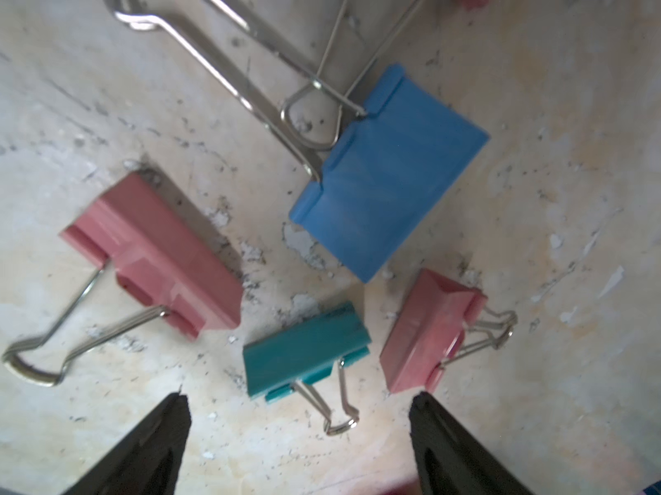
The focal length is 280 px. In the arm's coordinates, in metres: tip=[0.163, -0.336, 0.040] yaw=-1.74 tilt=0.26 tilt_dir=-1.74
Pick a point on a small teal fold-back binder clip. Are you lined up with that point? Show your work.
Small teal fold-back binder clip: at (290, 359)
Spot straight below the gripper: (297, 376)
Error right in the image: about -0.002 m
Error up in the image: about 0.004 m
Image right, in the arm's axes = (cos(yaw), sin(yaw)) = (cos(-1.74), sin(-1.74)) = (-0.168, -0.986)
Image up, in the arm's axes = (-sin(yaw), cos(yaw)) = (0.986, -0.168)
Move = error right * image right + error up * image up = -0.002 * (-0.168, -0.986) + 0.004 * (0.986, -0.168) = (0.004, 0.001) m
Goal = tip + move = (0.163, -0.336) + (0.004, 0.001) = (0.167, -0.335) m
Distance to move = sqrt(0.004^2 + 0.001^2) = 0.004 m
Lined up (within 0.02 m)? 0.004 < 0.02, so yes
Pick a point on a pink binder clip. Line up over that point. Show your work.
Pink binder clip: at (128, 231)
Spot straight below the gripper: (297, 376)
Error right in the image: about -0.044 m
Error up in the image: about 0.060 m
Image right, in the arm's axes = (cos(yaw), sin(yaw)) = (cos(-1.74), sin(-1.74)) = (-0.168, -0.986)
Image up, in the arm's axes = (-sin(yaw), cos(yaw)) = (0.986, -0.168)
Move = error right * image right + error up * image up = -0.044 * (-0.168, -0.986) + 0.060 * (0.986, -0.168) = (0.067, 0.033) m
Goal = tip + move = (0.163, -0.336) + (0.067, 0.033) = (0.230, -0.303) m
Distance to move = sqrt(0.067^2 + 0.033^2) = 0.075 m
Lined up already (within 0.02 m)? 0.075 >= 0.02, so no
